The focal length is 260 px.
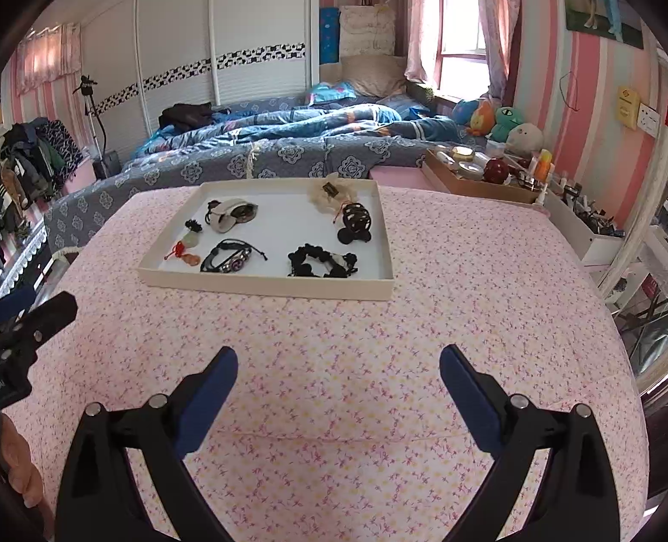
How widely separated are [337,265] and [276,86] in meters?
2.599

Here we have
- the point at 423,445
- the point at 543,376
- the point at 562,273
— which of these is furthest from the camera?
the point at 562,273

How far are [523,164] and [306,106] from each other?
71.67 inches

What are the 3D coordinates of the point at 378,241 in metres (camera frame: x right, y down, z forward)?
(0.061, -0.041, 0.362)

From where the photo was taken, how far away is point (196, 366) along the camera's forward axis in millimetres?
226

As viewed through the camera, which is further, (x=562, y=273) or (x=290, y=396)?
(x=562, y=273)

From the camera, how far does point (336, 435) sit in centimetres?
18.7

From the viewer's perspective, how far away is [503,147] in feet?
2.102

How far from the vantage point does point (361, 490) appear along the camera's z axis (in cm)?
15.1

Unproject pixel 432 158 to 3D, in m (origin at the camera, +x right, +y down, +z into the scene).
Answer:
(0.289, -0.330, 0.684)

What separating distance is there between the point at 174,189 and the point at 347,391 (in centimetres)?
56.8

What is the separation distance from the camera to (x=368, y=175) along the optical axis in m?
0.772

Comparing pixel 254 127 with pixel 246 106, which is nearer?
pixel 254 127

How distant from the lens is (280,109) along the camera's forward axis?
2001mm

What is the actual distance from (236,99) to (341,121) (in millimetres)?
1646

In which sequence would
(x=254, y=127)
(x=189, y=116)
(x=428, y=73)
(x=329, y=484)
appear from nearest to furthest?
(x=329, y=484) → (x=254, y=127) → (x=428, y=73) → (x=189, y=116)

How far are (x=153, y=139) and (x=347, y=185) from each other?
220.8 centimetres

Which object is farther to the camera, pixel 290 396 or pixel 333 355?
pixel 333 355

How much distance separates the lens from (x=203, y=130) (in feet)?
4.661

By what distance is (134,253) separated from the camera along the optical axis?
0.350 m

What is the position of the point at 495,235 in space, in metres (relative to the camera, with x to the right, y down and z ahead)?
(0.276, -0.061, 0.386)

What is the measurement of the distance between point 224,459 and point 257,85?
2.825 m

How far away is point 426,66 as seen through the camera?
1.530m
